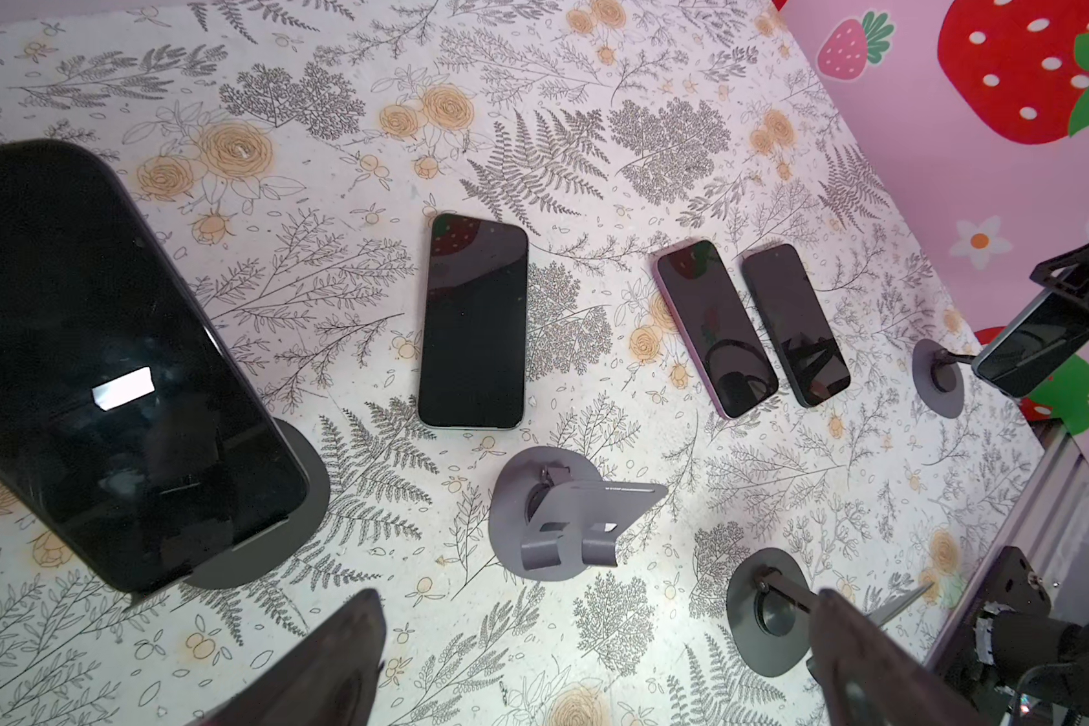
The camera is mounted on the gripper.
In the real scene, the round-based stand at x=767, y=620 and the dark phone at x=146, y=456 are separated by 37.0cm, point to point.
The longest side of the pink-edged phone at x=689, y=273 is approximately 14.1cm.
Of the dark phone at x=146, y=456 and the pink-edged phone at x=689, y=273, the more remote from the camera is the pink-edged phone.
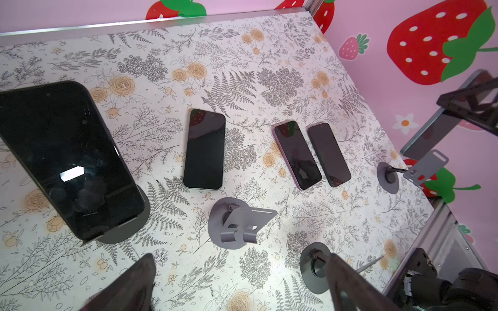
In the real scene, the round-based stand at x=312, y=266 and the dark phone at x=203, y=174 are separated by 26.3cm, point to point.
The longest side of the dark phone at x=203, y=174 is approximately 14.0cm.
